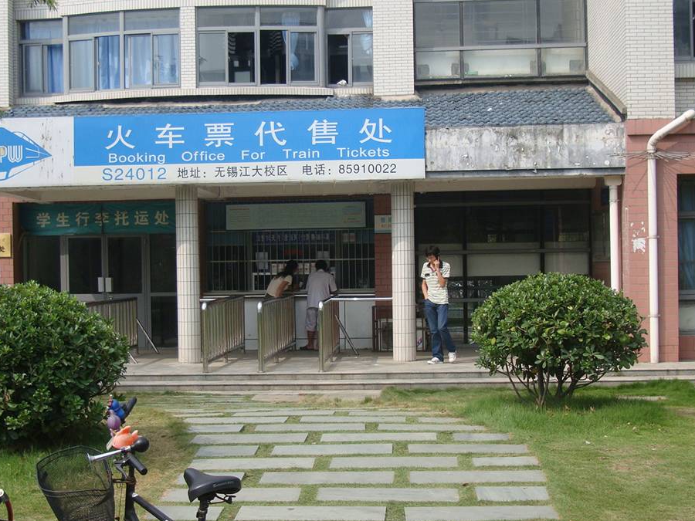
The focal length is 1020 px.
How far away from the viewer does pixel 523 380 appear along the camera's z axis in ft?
35.6

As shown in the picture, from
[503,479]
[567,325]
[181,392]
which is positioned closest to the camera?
[503,479]

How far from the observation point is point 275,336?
1524cm

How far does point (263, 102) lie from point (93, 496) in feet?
39.6

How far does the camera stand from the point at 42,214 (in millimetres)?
17284

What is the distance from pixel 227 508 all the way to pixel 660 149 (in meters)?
9.72

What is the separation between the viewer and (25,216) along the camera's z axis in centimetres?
1733

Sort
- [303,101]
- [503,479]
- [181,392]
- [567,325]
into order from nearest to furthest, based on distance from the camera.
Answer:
[503,479], [567,325], [181,392], [303,101]

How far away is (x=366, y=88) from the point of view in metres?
16.6

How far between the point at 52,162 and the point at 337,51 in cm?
506

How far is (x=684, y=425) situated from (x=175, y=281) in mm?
9898

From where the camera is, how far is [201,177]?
14498 mm

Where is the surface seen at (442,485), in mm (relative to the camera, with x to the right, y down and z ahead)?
(757, 1787, 8086)

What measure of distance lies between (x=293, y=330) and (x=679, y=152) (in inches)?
256

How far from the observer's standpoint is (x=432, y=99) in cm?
1660

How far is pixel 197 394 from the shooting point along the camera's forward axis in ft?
43.5

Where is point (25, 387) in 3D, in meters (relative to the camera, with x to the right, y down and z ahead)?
(-2.72, 1.07, 8.42)

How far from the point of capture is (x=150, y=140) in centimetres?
1450

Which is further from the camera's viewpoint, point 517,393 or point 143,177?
point 143,177

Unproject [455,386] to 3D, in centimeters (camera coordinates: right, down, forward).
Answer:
(140, 164, 1334)

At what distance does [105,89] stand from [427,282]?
621 cm

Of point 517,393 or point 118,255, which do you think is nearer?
point 517,393

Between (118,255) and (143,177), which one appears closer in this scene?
(143,177)
